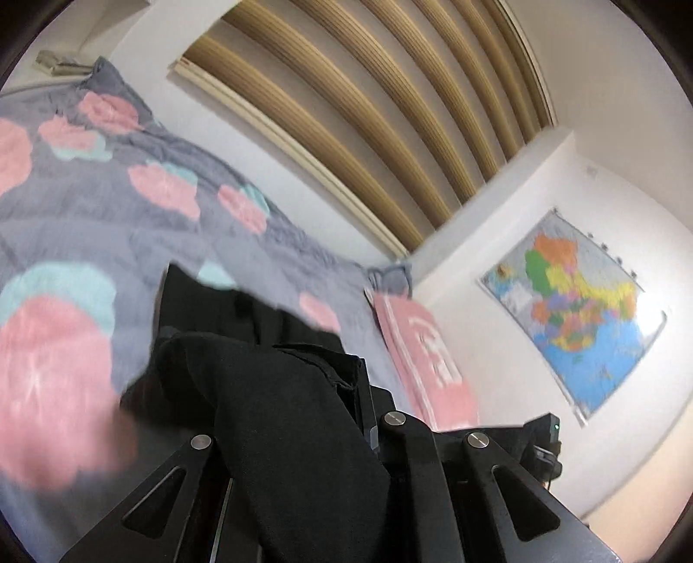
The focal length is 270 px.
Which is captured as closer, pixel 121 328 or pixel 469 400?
pixel 121 328

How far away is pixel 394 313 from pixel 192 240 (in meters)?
0.798

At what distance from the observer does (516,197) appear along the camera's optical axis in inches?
42.15

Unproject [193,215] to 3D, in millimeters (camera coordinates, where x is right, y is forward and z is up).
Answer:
(-353, 554, 193)

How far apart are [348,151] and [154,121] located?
0.735 m

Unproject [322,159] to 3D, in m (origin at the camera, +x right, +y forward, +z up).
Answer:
(-0.067, 0.910, 0.510)

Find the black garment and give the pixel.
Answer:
(277, 390)

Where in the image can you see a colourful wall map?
(576, 303)

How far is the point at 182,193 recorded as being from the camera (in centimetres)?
56.1

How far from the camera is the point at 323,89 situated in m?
0.729

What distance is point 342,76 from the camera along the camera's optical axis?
27.91 inches

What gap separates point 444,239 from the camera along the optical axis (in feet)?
4.117

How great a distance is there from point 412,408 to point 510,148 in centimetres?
135.6

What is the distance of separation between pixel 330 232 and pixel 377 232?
0.718 feet

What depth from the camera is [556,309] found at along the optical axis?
2.954 feet

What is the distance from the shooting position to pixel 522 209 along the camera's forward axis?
1118mm

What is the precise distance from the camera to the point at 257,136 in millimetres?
802

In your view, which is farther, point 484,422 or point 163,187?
point 484,422

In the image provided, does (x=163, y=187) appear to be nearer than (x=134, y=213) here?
No
